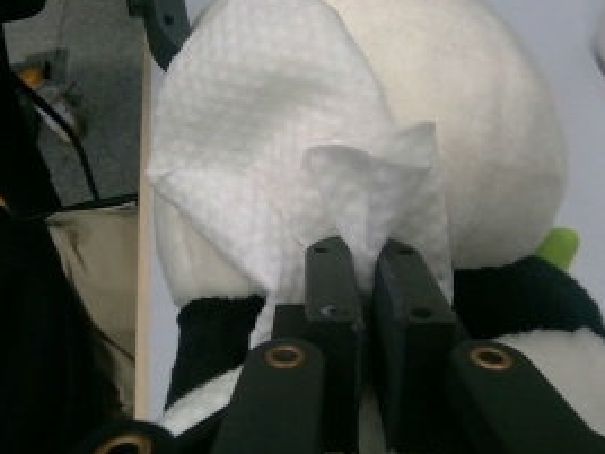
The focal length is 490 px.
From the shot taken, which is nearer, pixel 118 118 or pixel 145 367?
pixel 145 367

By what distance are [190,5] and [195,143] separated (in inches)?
10.83

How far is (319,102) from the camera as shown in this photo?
0.439ft

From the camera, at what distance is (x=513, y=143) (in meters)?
0.151

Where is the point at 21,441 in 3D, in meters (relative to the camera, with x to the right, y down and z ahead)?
(-0.168, 0.129, 0.291)

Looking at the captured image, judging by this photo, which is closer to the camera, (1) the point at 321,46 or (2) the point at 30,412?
(1) the point at 321,46

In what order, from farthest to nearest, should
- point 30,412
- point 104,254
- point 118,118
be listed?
point 118,118 → point 104,254 → point 30,412

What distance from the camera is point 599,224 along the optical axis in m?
0.254

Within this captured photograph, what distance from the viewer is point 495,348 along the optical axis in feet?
0.233

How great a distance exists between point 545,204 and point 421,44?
66mm

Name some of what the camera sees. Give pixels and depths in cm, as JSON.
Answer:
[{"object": "white wipe", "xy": [283, 141], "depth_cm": 13.6}]

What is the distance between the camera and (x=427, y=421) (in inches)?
3.00

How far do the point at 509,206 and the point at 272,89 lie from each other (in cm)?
8.0

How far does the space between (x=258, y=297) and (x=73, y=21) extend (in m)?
1.649

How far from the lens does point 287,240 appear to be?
0.393 feet

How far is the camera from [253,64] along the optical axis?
0.458ft

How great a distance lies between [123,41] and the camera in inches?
56.02

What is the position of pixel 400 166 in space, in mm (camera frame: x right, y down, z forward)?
(21, -13, 107)
